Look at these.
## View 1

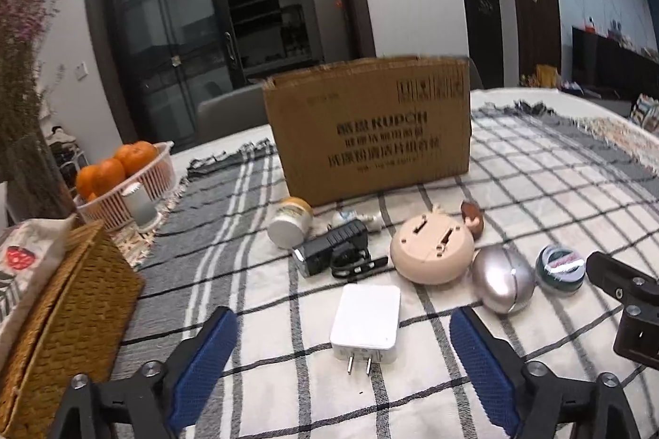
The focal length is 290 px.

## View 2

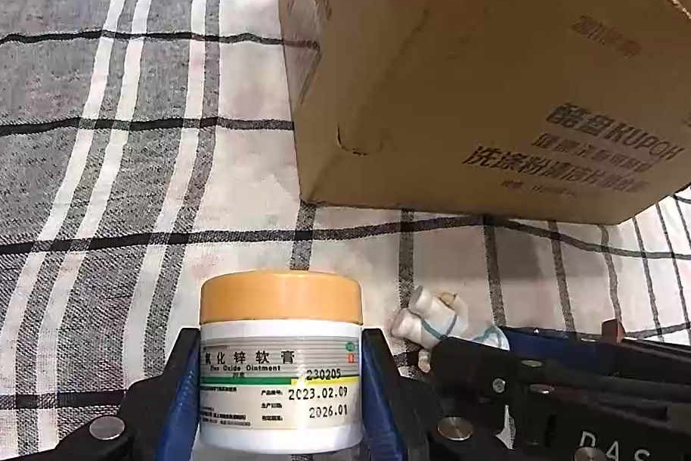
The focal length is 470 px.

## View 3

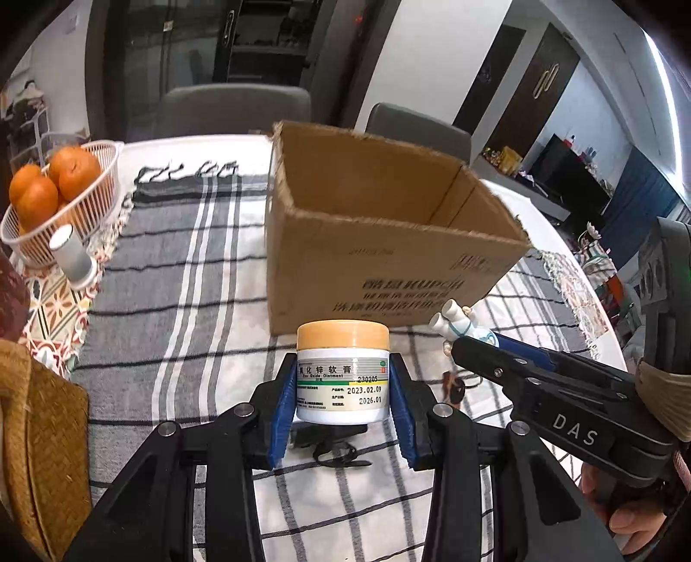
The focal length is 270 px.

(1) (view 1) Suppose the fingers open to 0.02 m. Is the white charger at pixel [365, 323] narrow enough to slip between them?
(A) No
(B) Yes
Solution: (A)
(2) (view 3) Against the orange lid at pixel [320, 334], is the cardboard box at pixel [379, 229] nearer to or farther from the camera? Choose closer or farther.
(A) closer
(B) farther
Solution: (B)
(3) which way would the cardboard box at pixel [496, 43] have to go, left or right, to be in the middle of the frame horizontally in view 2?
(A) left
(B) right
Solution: (A)
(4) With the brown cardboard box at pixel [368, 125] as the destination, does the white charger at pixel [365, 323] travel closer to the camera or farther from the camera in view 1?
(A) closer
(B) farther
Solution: (B)
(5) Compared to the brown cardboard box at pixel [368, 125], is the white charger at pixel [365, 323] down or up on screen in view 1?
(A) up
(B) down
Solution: (B)
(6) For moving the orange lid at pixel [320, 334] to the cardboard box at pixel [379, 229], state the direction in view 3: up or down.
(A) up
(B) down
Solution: (A)
